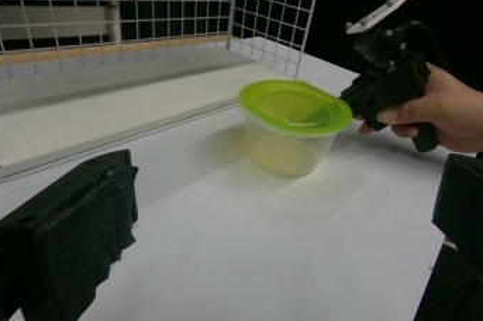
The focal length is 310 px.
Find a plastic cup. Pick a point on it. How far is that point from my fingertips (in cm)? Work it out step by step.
Where the fingertips would meet: pixel (284, 169), depth ≈ 11.2 cm
Plastic cup: pixel (296, 116), depth ≈ 31.9 cm
Forward = object depth - fingertip depth = 31.9 - 11.2 = 20.7 cm
Right of the fingertips ≈ 3.3 cm
Down from the fingertips ≈ -4.4 cm
Distance = √(forward² + right² + down²) = √(20.7² + 3.3² + (-4.4)²) = 21.4 cm
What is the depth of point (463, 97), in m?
0.301
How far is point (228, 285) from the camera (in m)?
0.187
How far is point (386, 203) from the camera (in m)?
0.282
